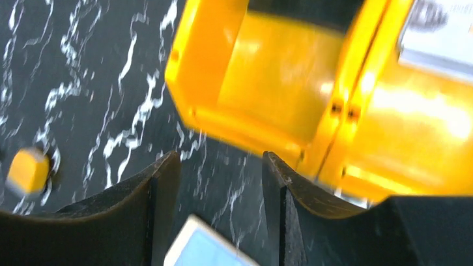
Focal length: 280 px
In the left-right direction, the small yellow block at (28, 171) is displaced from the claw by 24.3 centimetres to the left.
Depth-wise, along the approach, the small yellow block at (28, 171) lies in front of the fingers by 9.7 centimetres.
